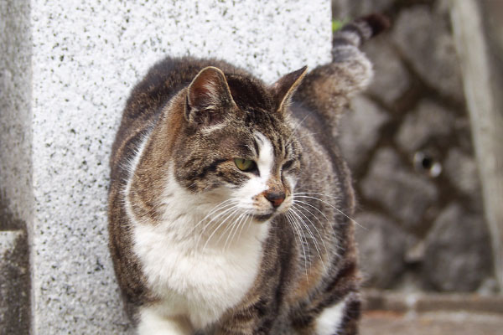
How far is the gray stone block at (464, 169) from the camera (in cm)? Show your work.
Edge pixels: (455, 148), (466, 194)
Physical span ≈ 38.1 cm
Span in pixels = √((466 - 455)² + (194 - 148)²) = 47 px
Focal length ≈ 590 px
Distance = focal length × physical span / span in pixels = 590 × 38.1 / 47 = 478.3 cm
